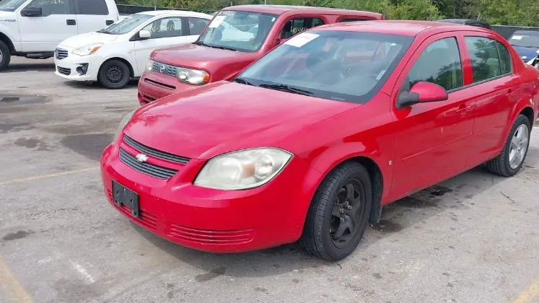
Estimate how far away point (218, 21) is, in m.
8.492
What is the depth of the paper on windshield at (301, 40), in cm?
488.3
